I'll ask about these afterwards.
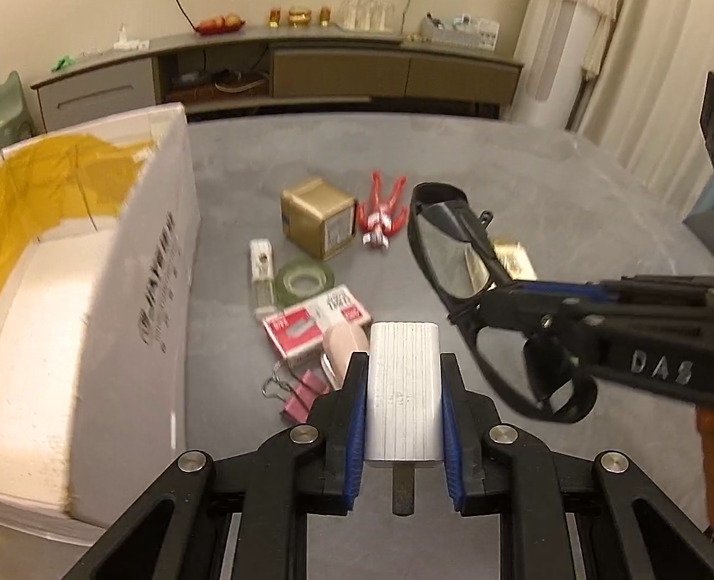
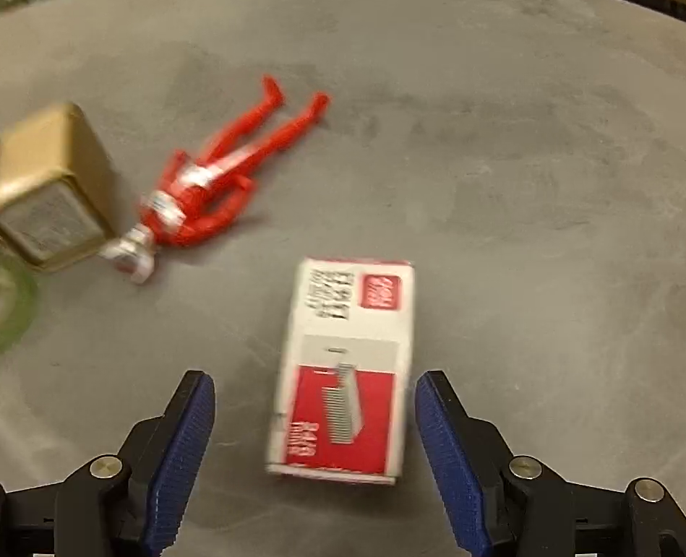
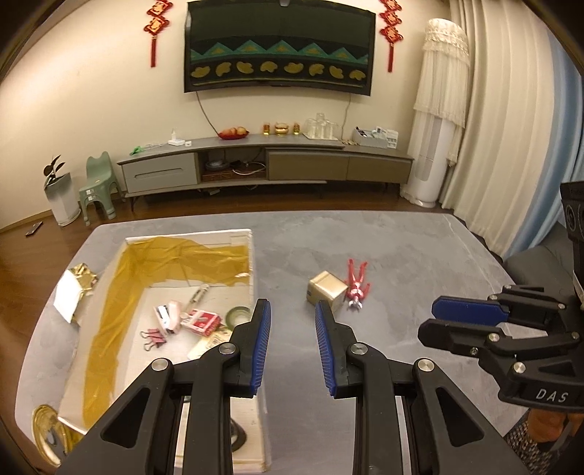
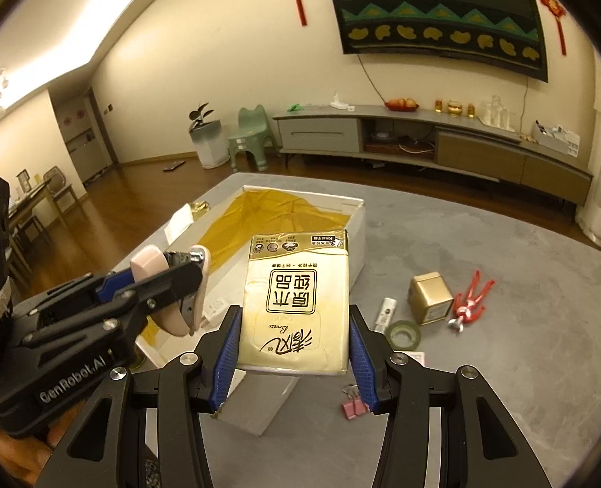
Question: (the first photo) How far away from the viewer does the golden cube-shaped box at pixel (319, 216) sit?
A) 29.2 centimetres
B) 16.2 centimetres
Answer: A

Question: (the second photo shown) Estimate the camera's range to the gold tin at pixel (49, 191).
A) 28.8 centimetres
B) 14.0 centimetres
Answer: B

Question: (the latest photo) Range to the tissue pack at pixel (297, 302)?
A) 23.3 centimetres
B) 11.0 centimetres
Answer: B

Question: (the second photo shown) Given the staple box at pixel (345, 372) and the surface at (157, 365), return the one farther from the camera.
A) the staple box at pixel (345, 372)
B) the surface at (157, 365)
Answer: B

